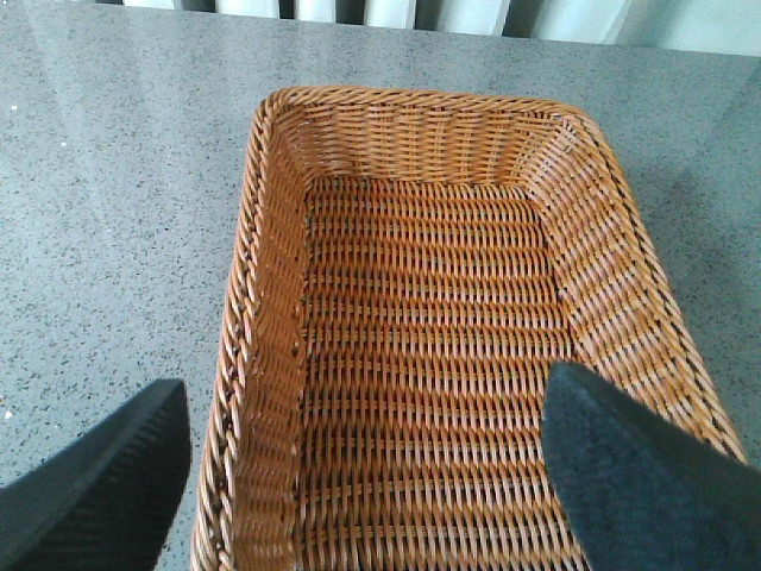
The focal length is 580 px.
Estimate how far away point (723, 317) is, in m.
0.409
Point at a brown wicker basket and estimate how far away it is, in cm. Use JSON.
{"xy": [440, 244], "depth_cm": 40.3}
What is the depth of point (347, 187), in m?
0.427
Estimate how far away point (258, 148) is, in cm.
37.4
